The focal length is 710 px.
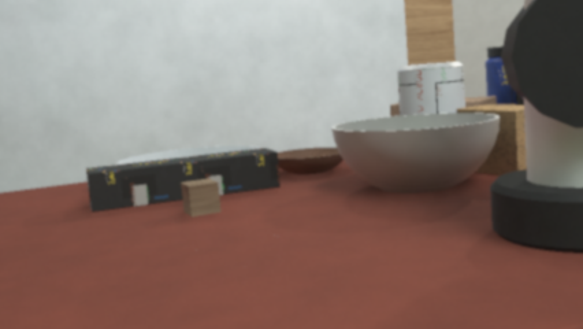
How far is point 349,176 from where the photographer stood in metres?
0.752

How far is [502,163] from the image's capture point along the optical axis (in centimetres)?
67.0

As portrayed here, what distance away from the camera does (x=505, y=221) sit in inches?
17.26

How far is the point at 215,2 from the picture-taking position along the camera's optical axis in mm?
1219

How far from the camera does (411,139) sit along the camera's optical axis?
22.87 inches

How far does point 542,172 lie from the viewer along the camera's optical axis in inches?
17.18

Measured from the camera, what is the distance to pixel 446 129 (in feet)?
1.899

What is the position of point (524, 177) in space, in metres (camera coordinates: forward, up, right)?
(0.468, -0.009, 0.155)

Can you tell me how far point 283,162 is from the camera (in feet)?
2.532

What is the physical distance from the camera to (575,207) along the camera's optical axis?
15.81 inches
